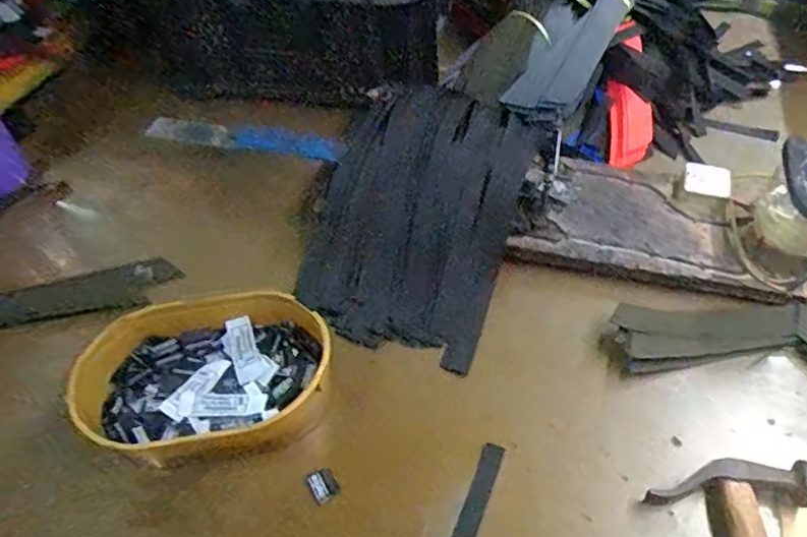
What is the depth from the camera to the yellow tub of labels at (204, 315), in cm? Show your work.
Opposite edges: (64, 397), (332, 355)
Actual span across the line of sight ≈ 22.1 cm
Span in pixels = sqrt((332 - 64)^2 + (397 - 355)^2) = 271 px
Focal length ≈ 600 px
Distance from the camera = focal length * actual span / span in pixels = 600 * 22.1 / 271 = 48.9 cm
